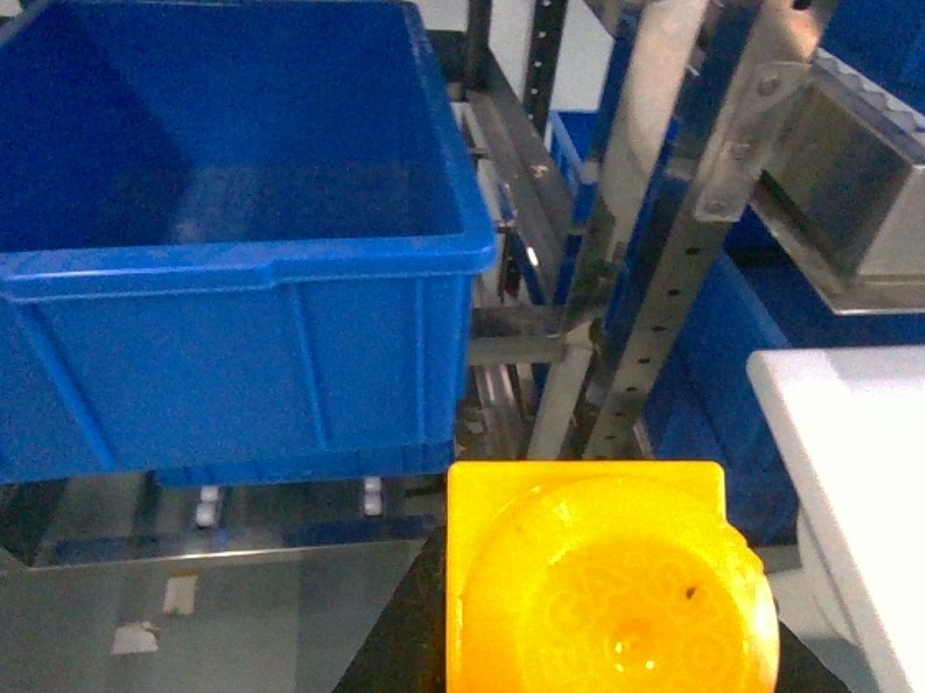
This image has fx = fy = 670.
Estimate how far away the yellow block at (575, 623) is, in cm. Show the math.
True span ≈ 3.3 cm
Opposite edges: (446, 623), (777, 623)
Span in pixels = 777 - 446 = 331 px
Distance = focal length · true span / span in pixels = 670 · 3.3 / 331 = 6.7 cm
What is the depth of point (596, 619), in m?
0.063
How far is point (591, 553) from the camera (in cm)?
6.4
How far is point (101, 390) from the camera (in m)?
0.356
